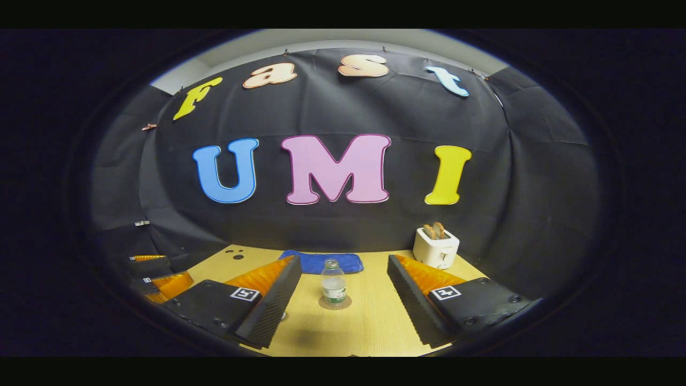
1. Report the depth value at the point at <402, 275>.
Around 10.3 centimetres.
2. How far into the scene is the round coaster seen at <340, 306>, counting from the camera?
Around 39.1 centimetres.
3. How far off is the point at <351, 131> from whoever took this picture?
Around 55.5 centimetres.
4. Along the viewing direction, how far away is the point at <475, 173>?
Around 59.2 centimetres.
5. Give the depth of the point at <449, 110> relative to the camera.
Around 52.8 centimetres.
